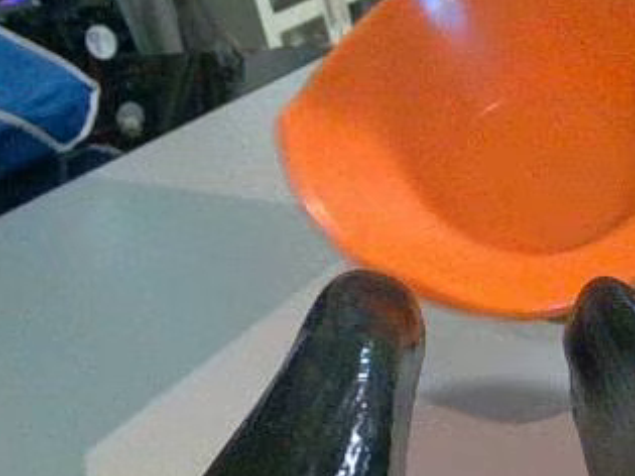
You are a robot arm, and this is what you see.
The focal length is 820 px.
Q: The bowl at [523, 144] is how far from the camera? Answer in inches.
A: The camera is 13.4in from the bowl at [523, 144].
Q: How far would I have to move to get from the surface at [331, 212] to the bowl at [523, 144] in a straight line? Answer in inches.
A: Around 3.5in.
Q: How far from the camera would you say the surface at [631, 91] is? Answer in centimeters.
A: The surface at [631, 91] sits about 32.1cm away.
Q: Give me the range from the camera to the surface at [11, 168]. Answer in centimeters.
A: 85.3cm or so.
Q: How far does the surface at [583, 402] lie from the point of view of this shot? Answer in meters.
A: The depth is 0.094m.
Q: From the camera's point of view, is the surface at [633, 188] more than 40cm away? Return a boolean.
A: false
